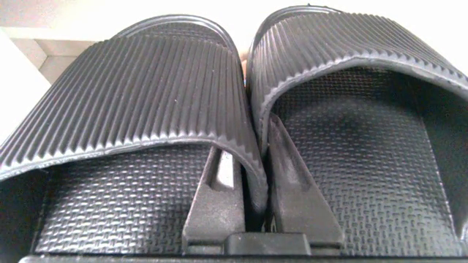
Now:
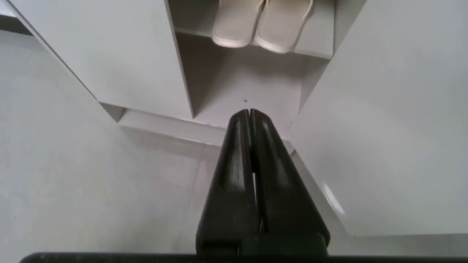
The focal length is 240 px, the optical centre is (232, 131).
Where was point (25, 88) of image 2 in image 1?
out of view
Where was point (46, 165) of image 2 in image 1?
out of view
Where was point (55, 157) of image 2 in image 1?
out of view
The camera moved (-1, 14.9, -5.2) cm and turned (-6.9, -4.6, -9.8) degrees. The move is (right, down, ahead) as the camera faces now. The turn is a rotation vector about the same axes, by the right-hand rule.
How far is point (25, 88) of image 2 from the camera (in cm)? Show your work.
In image 1: out of view, so can't triangulate
Depth ~ 83.3 cm
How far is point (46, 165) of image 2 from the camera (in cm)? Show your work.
In image 1: out of view, so can't triangulate
Depth ~ 70.8 cm
